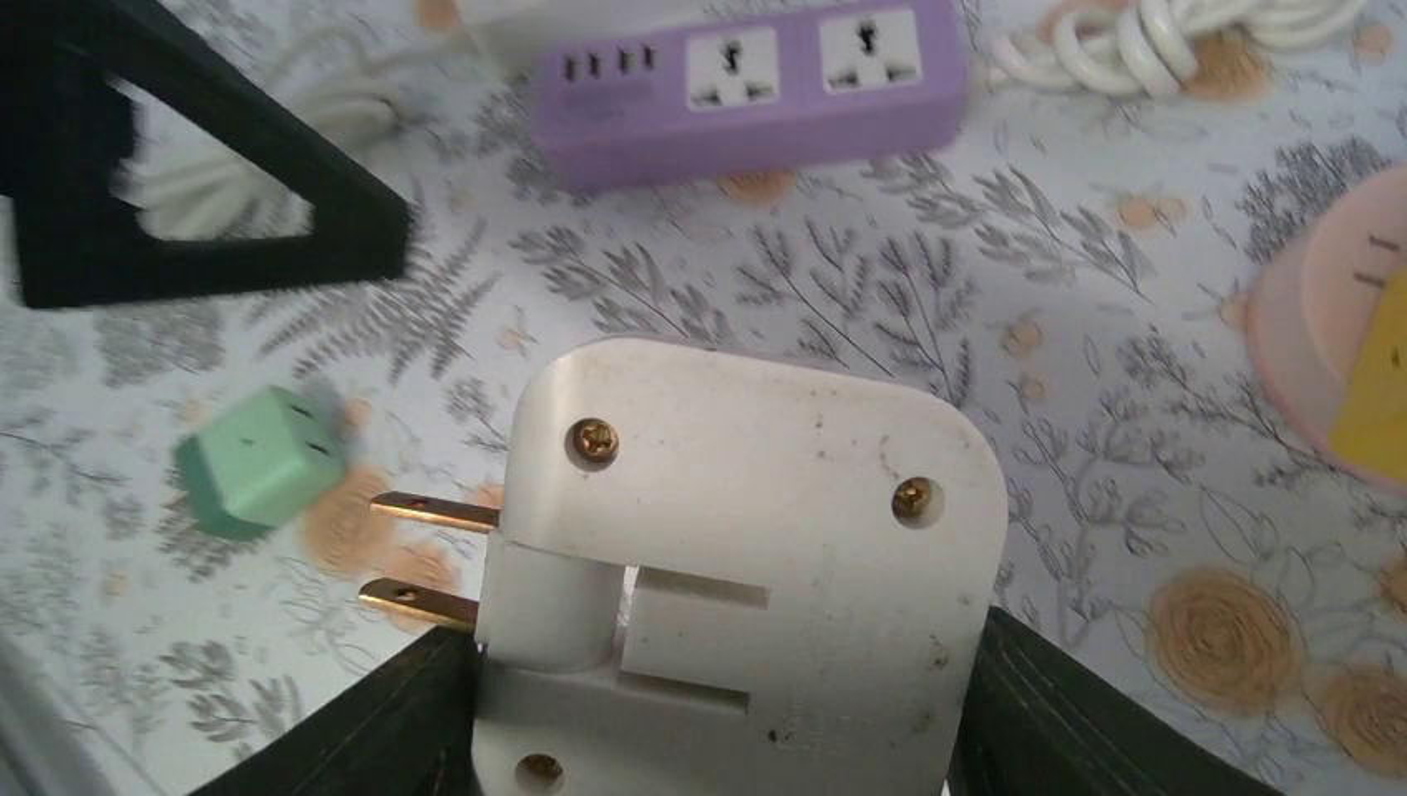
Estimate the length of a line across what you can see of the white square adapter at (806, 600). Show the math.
Physical span ≈ 5.5 cm
Edges: (488, 556), (983, 626)
Apparent span = sqrt((983 - 488)^2 + (626 - 556)^2) = 500 px
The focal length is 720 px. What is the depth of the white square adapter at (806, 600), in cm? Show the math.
Distance from the camera = focal length * physical span / apparent span = 720 * 5.5 / 500 = 7.9 cm
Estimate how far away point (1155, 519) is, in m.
0.22
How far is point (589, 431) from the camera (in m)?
0.08
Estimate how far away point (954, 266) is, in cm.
25.4
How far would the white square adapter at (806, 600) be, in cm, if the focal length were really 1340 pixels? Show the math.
Distance from the camera = focal length * physical span / apparent span = 1340 * 5.5 / 500 = 14.7 cm
